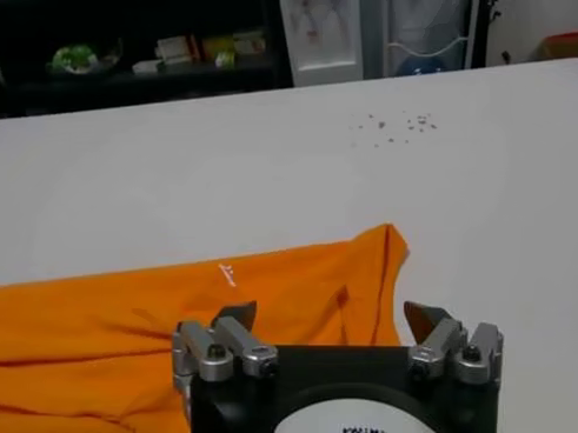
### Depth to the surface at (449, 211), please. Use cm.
Approx. 39.0 cm

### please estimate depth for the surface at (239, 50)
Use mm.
Approx. 1839 mm

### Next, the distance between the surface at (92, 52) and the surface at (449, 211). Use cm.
Approx. 199.9 cm

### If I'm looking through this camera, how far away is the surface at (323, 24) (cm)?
Approx. 151.1 cm

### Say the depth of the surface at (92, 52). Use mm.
Approx. 1875 mm

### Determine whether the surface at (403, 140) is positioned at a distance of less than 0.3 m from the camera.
No

